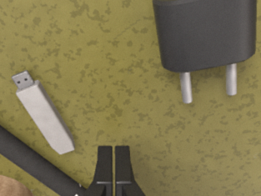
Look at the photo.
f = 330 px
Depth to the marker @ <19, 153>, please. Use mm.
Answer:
It's roughly 156 mm from the lens.
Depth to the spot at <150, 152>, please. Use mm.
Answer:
It's roughly 173 mm from the lens.
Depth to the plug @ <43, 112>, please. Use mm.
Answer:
It's roughly 149 mm from the lens.
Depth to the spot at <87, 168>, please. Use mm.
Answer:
It's roughly 176 mm from the lens.
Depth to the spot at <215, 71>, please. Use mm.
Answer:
It's roughly 150 mm from the lens.
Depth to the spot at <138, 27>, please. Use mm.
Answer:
It's roughly 138 mm from the lens.
